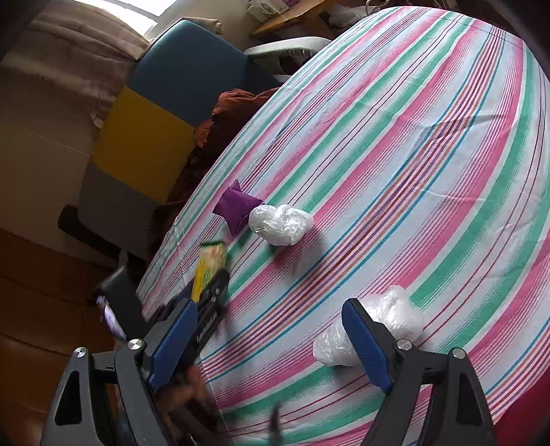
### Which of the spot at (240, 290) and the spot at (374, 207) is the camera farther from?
spot at (240, 290)

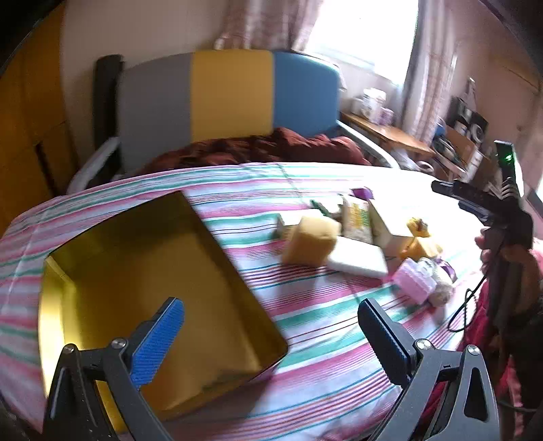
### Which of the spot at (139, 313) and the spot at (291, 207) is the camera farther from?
spot at (291, 207)

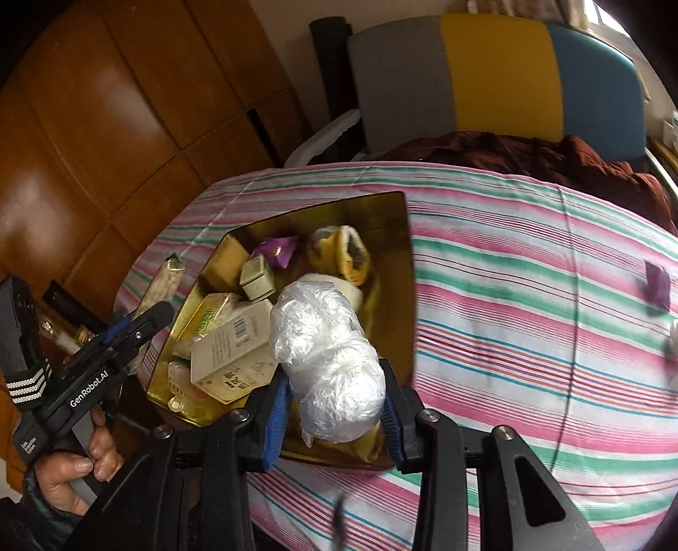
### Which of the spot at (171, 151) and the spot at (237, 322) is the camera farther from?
spot at (171, 151)

